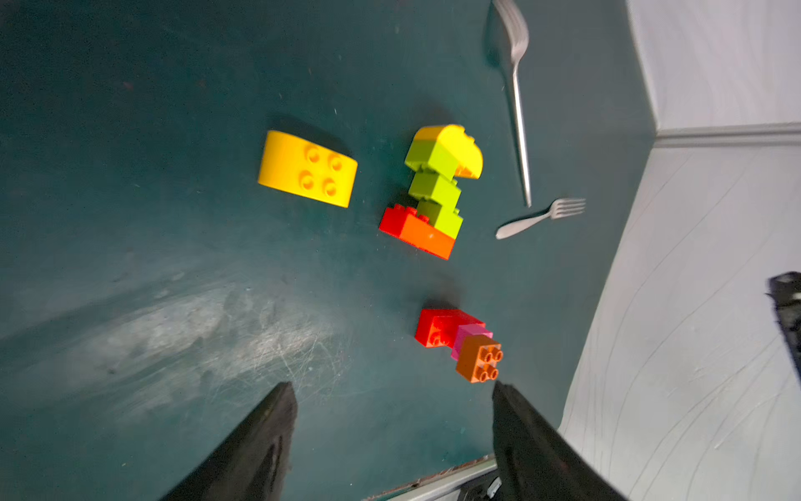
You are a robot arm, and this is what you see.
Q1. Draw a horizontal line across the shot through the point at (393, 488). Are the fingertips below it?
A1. No.

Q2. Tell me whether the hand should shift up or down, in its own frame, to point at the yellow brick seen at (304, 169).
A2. Up.

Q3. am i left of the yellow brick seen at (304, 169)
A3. No.

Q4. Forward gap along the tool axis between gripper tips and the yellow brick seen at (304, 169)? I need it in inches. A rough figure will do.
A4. ~4 in.

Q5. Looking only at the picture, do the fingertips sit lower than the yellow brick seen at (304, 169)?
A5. Yes.

